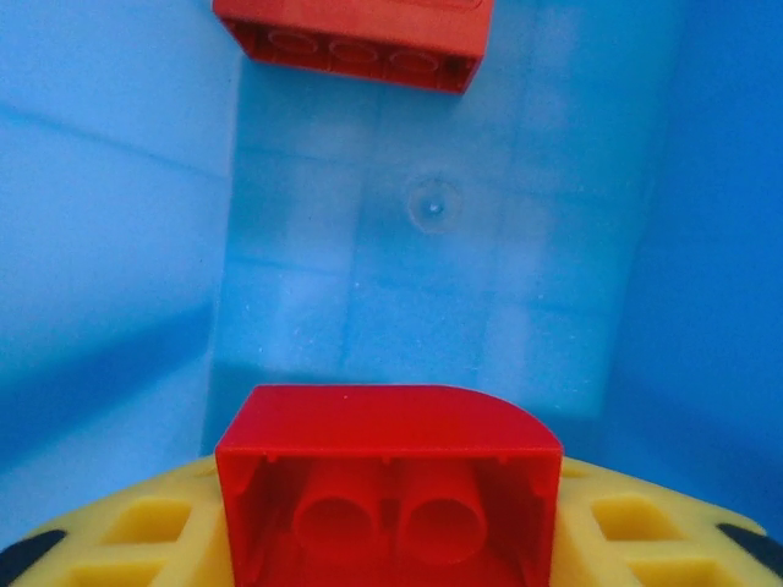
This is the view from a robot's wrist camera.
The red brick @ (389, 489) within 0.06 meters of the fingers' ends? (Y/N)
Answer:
Y.
